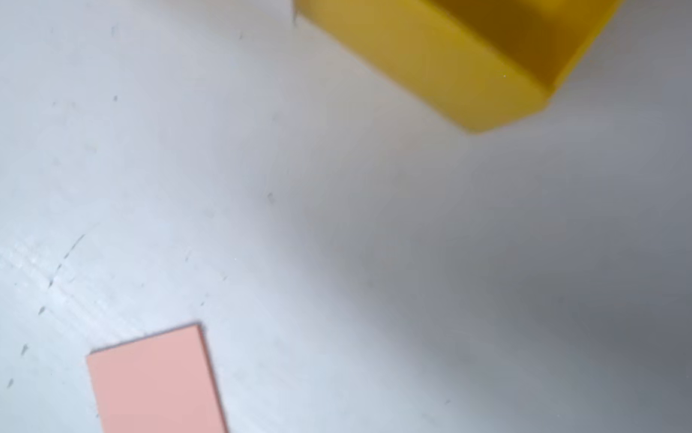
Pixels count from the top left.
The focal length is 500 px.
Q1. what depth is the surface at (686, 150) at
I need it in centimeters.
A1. 20.9 cm

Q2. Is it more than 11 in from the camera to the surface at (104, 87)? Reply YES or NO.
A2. NO

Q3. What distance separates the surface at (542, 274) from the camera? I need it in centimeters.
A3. 20.7 cm

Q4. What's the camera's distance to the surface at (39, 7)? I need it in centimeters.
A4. 19.1 cm

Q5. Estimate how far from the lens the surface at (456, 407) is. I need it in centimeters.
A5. 20.5 cm

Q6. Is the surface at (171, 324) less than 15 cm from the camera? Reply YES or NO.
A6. NO

